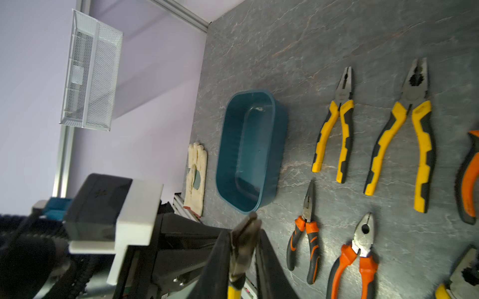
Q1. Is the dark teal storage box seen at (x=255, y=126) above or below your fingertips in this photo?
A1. The dark teal storage box seen at (x=255, y=126) appears above the fingertips in the photo.

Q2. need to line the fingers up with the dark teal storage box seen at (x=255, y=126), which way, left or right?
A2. Right, I think.

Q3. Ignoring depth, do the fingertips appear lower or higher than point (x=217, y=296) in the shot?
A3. In the shot, the fingertips appear higher than point (x=217, y=296).

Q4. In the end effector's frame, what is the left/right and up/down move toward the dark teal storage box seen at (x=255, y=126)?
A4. The gripper should go 1.3 inches right and 2.5 inches down.

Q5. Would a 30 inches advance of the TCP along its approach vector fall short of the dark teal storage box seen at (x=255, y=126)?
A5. No

